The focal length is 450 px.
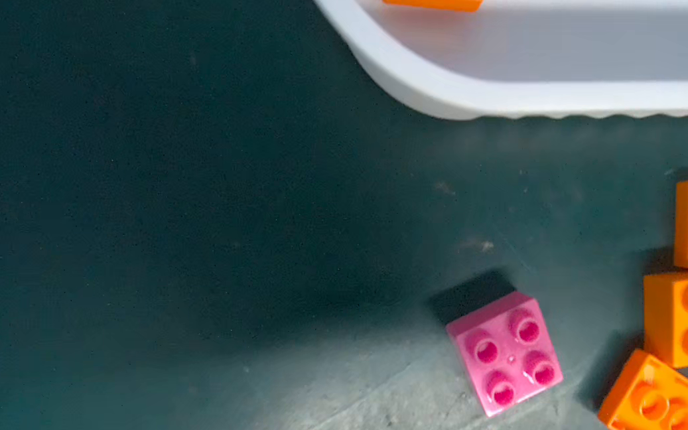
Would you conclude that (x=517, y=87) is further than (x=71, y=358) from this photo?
No

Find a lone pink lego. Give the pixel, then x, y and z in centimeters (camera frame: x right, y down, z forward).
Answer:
[505, 354], at (5.7, 4.6, 14.4)

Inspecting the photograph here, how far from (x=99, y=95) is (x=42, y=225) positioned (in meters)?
0.044

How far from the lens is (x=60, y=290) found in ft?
0.561

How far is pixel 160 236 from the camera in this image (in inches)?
6.64

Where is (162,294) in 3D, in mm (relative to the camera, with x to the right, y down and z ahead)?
(-61, 27, 169)

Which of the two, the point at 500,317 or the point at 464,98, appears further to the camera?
the point at 500,317

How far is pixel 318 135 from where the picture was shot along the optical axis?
16.5 centimetres

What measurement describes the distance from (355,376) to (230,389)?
0.045 meters

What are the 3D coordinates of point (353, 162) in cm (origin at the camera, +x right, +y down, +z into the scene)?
(0.5, -1.6, 16.5)

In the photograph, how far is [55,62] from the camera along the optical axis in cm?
17.0

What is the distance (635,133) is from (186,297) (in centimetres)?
17.6

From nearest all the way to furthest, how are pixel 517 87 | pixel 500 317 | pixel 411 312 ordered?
pixel 517 87 → pixel 500 317 → pixel 411 312

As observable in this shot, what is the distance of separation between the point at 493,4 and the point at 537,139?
4.6cm

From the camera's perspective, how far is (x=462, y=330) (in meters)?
0.147

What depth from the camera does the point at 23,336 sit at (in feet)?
0.564

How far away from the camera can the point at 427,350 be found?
0.540ft

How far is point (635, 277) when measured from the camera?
16.0cm
